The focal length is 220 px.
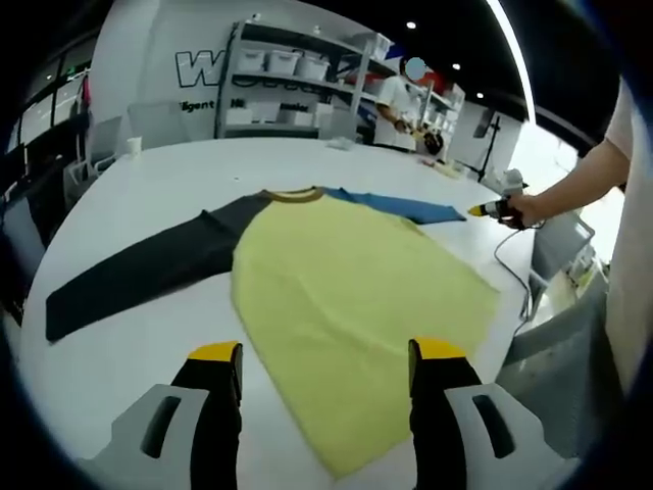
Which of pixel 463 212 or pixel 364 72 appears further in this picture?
pixel 364 72

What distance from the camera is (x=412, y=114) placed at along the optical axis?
1420mm

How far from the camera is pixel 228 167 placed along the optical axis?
0.520 meters

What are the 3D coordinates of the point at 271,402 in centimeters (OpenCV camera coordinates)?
(-4.6, 12.3, 13.2)

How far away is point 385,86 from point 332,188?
1377 millimetres

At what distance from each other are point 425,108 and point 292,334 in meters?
3.910

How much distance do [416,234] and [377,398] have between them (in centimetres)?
32.3

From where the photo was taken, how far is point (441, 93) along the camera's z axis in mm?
3435

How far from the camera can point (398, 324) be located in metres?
0.222

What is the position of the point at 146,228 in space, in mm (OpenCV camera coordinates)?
(-299, -27, 256)

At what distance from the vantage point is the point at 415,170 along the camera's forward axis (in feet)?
3.241

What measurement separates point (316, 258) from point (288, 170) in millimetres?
376

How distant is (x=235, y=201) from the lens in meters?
0.364

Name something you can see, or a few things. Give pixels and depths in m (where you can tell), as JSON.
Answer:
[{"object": "dark grey sleeve", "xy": [143, 271]}, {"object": "white table", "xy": [133, 337]}, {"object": "blue sleeve", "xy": [398, 207], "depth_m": 0.494}]

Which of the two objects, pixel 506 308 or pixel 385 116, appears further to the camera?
pixel 385 116

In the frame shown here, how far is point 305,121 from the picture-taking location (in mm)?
2158

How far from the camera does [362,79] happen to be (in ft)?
6.506

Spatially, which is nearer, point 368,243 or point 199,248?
point 199,248
